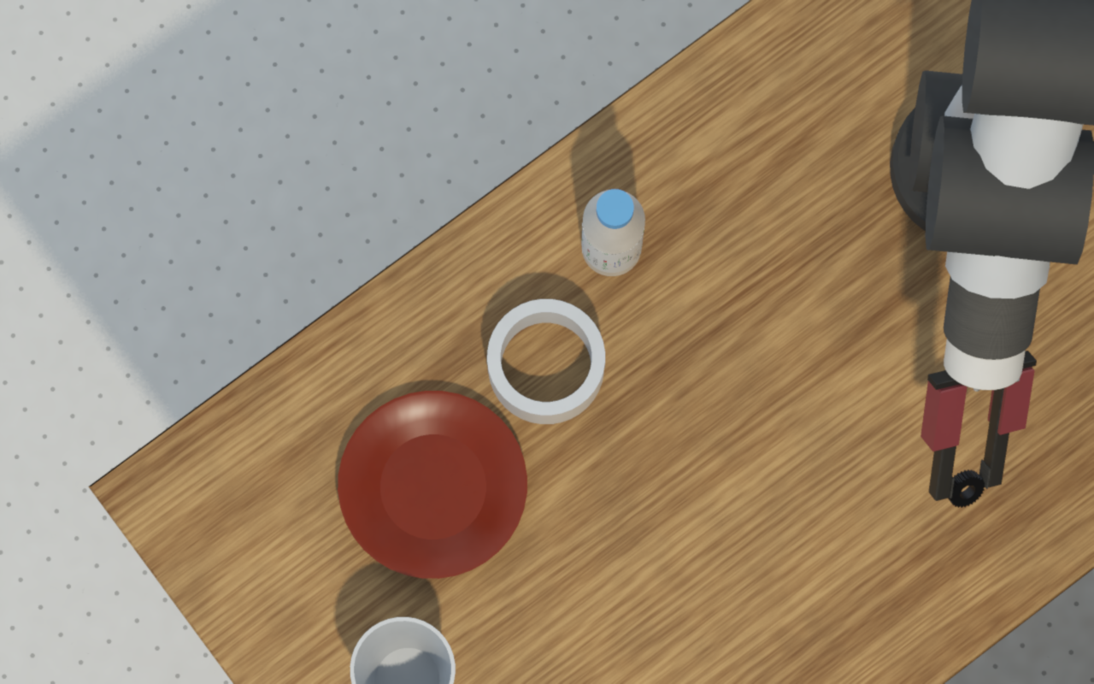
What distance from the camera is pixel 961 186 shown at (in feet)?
7.880

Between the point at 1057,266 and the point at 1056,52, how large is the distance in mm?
547

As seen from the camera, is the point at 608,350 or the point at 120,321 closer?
the point at 608,350

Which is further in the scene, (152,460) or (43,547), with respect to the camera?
(43,547)

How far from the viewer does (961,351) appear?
251.5 cm

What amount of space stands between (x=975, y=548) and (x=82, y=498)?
3.867 ft

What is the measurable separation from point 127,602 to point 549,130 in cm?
68.7

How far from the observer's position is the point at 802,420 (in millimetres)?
2819

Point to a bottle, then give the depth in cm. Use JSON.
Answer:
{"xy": [613, 232], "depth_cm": 271.7}

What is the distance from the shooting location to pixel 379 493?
2.804 metres

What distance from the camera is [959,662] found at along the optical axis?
2783 millimetres

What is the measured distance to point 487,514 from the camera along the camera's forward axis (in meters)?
2.797

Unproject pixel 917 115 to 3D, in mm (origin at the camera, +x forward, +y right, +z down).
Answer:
(2762, 305, -186)

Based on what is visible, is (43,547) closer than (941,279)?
No

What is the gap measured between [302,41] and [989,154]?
1444 millimetres

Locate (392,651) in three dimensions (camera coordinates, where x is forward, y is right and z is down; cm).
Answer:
(277.8, -12.8, 25.5)

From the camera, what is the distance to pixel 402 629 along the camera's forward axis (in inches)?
106.91

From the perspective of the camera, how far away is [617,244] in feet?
8.959
